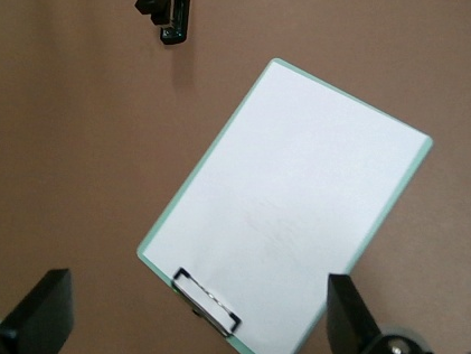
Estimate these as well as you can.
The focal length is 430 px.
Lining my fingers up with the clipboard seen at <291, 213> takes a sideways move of 8.2 centimeters to the right.
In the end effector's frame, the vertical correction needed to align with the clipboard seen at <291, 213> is 7.9 centimeters down.
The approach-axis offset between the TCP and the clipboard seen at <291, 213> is 32.4 centimeters.
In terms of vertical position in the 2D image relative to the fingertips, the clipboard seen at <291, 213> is further up.
